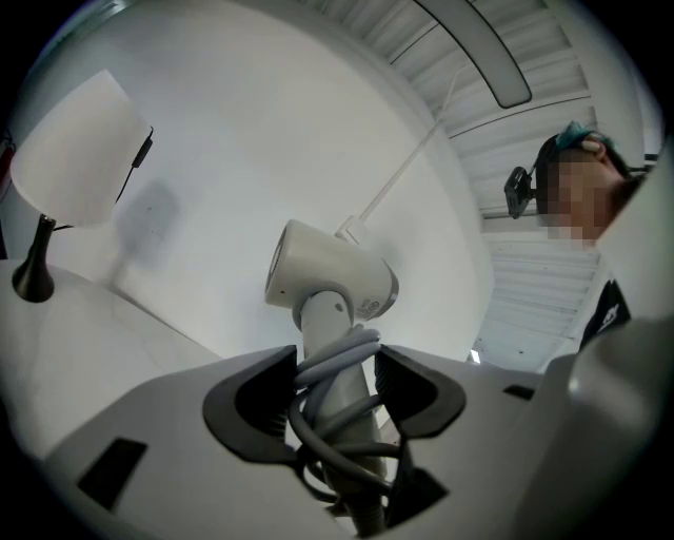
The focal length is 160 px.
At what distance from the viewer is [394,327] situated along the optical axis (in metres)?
0.69

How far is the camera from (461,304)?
1021 millimetres

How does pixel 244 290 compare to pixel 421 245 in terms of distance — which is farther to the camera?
pixel 421 245

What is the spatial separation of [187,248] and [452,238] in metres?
1.28

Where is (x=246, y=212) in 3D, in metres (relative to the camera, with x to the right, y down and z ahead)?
(-0.257, -0.164, 0.409)

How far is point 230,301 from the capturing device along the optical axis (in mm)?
406

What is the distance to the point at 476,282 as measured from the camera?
1139mm

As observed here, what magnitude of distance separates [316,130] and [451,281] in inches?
43.15

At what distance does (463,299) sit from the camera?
3.380 feet

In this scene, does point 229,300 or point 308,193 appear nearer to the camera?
point 229,300

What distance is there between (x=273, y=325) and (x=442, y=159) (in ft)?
4.38

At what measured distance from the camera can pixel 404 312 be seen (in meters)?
0.72

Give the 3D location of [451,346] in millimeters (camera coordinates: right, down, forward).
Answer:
(905, 608, 1022)

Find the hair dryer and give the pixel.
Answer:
(331, 280)

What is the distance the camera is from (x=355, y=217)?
0.52m

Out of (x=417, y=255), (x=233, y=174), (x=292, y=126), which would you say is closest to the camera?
(x=233, y=174)

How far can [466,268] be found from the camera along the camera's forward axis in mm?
1006

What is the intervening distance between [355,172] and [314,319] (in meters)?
0.60
